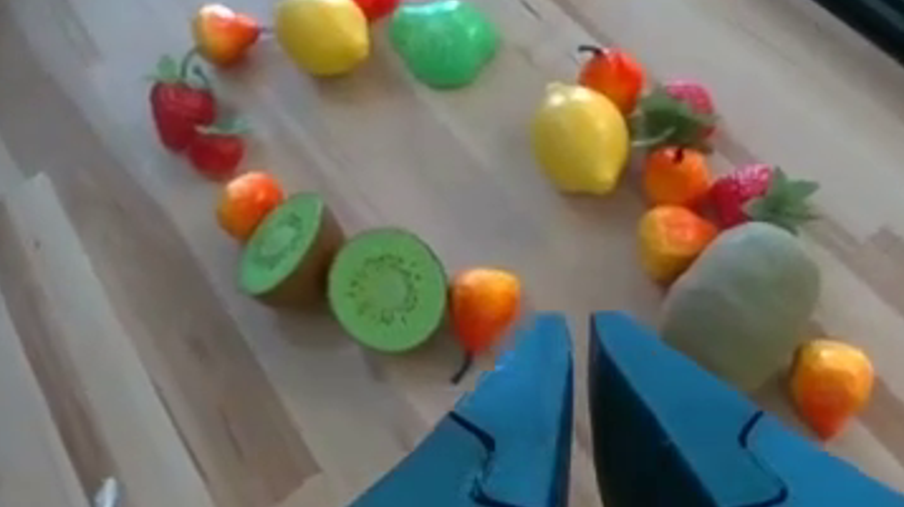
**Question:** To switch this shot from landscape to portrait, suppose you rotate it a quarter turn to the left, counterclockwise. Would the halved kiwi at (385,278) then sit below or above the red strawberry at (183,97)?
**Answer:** above

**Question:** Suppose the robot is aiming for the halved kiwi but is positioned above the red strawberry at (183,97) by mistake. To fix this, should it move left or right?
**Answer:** right

